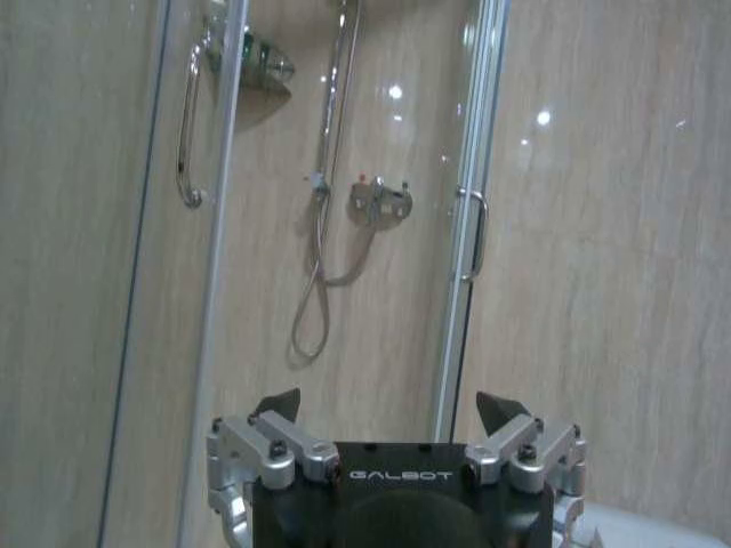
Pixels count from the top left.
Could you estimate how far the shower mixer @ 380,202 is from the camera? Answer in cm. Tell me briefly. The distance between the lens and the shower mixer @ 380,202 is 125.6cm.
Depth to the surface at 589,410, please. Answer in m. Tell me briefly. The z-distance from the camera to the surface at 589,410 is 1.205m.
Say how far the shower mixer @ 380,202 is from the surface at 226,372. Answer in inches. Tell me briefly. The real-world distance between the shower mixer @ 380,202 and the surface at 226,372 is approximately 27.1in.
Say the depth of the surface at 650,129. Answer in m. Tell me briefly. The surface at 650,129 has a depth from the camera of 1.239m.
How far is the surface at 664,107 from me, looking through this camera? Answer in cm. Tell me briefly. The range from the camera to the surface at 664,107 is 123.6cm.
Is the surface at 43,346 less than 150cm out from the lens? yes
